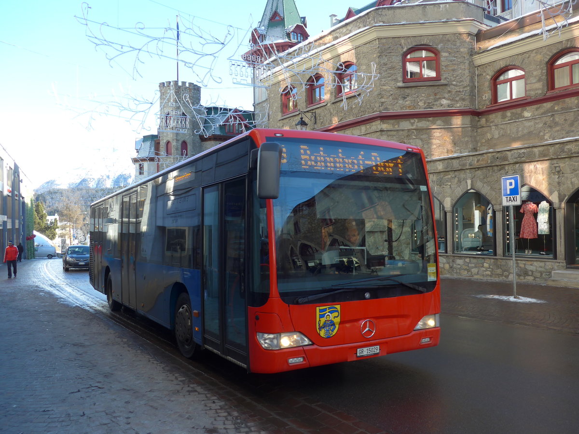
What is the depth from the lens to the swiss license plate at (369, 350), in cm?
537.0
